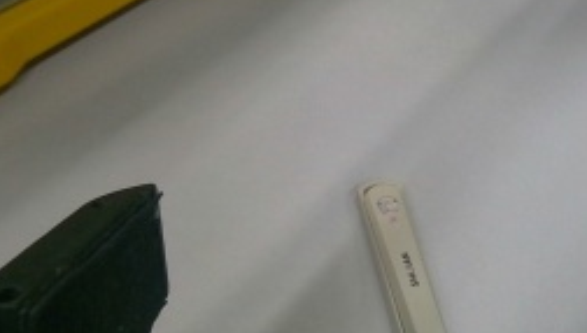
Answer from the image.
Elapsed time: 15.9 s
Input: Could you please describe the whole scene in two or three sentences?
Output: The view looks down on a plain, light grey surface crossed by soft shadows. A narrow cream item with small printed markings lies at the lower right, partly out of frame. A dark gripper finger reaches in from the lower left, and part of a yellow object shows in the top left corner.
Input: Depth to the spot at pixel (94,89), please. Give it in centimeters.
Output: About 20.6 cm
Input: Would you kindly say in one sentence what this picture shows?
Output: A slim cream-coloured object with dark markings lies on a pale surface, with a dark gripper finger at the lower left and something yellow in the top left corner.
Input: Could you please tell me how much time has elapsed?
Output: The elapsed time is 15.9 seconds.
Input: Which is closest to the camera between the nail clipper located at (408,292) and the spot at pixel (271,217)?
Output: The nail clipper located at (408,292)
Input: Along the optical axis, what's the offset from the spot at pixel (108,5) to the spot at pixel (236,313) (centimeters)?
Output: About -5.8 cm
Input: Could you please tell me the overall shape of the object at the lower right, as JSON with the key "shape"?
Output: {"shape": "long and narrow with a rounded end"}
